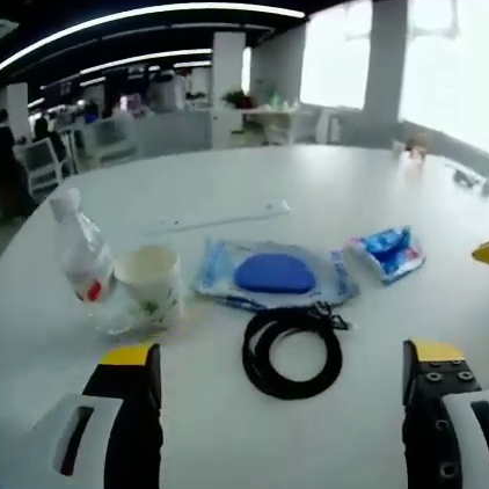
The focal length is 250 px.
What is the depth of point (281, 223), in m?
0.475
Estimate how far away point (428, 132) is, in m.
1.928
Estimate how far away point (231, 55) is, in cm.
414.0
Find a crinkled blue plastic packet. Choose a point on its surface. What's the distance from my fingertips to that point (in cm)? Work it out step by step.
Where the fingertips would meet: at (269, 336), depth ≈ 12.4 cm
Crinkled blue plastic packet: at (218, 277), depth ≈ 32.3 cm
Ahead = object depth - fingertip depth = 32.3 - 12.4 = 19.9 cm
Right of the fingertips ≈ -7.2 cm
Down from the fingertips ≈ -0.2 cm
Distance = √(ahead² + right² + down²) = √(19.9² + (-7.2)² + (-0.2)²) = 21.2 cm
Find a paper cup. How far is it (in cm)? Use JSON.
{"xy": [148, 271], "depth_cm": 24.1}
